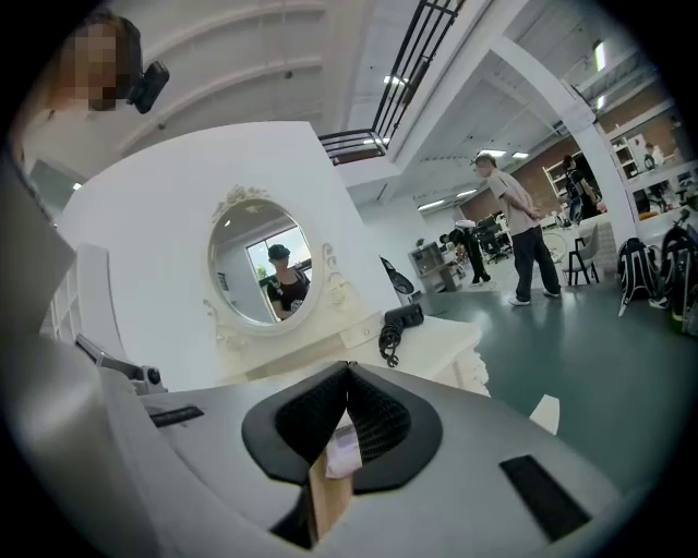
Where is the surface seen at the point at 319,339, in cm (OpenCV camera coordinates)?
(-10.6, 21.0, 54.2)

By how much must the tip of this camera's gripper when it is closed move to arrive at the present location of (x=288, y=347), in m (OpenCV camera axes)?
(-0.243, 0.228, 0.516)

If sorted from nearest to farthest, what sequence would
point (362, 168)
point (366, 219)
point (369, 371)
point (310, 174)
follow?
point (369, 371) < point (310, 174) < point (362, 168) < point (366, 219)

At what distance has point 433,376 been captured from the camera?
0.886 feet

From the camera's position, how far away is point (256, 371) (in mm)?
506

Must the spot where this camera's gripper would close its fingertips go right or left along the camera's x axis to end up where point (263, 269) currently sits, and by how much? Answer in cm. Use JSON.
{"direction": "left", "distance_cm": 38.1}

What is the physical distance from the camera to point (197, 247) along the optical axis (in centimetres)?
58.2

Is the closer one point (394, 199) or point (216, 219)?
point (216, 219)

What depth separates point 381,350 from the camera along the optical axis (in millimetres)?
391

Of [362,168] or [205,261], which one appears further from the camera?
[362,168]

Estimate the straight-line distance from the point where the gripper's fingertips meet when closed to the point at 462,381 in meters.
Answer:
0.396

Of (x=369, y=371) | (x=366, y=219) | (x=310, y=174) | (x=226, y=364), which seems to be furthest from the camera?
(x=366, y=219)

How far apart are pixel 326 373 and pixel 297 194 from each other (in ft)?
2.570

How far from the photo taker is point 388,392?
6.7 cm

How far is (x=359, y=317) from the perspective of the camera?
0.667 m

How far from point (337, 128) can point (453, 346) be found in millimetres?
5113

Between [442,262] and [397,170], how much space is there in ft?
7.786

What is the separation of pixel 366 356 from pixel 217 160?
3.886ft

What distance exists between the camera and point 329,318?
658mm

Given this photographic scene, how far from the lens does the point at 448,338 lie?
348 mm

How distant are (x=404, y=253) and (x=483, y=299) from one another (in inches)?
76.96

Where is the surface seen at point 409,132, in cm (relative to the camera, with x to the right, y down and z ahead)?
(88.2, -216.3, 187.6)

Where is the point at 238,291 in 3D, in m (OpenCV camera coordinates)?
(-0.496, 0.057, 0.652)

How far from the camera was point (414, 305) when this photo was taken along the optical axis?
0.507 meters

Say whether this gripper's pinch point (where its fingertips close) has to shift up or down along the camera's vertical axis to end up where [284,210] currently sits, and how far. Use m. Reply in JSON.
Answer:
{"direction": "up", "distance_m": 0.354}

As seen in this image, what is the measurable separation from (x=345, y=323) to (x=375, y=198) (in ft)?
11.986

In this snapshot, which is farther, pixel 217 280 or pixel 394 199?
pixel 394 199
